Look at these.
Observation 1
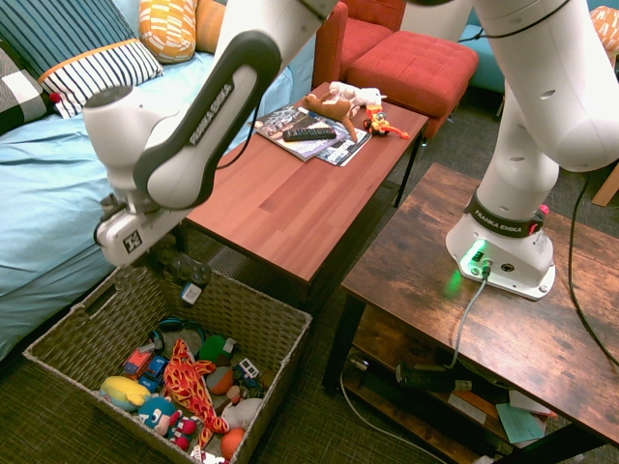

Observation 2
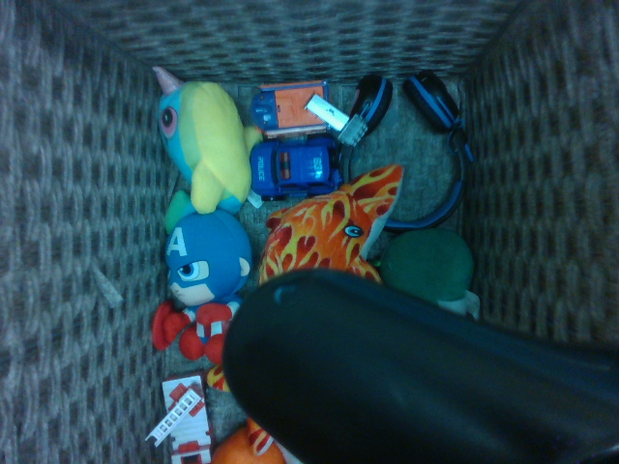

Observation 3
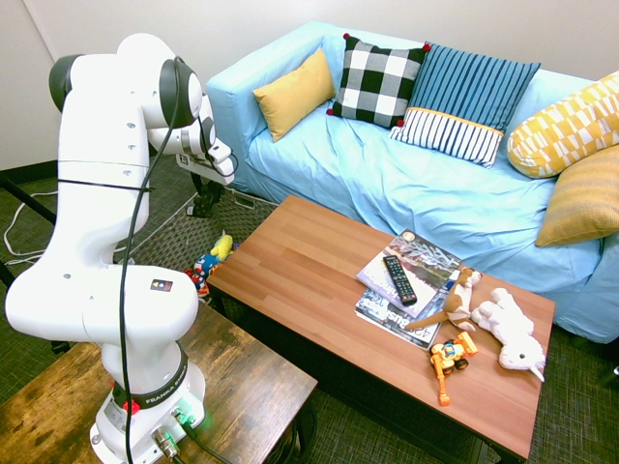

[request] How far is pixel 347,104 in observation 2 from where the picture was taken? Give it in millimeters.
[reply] 491 mm
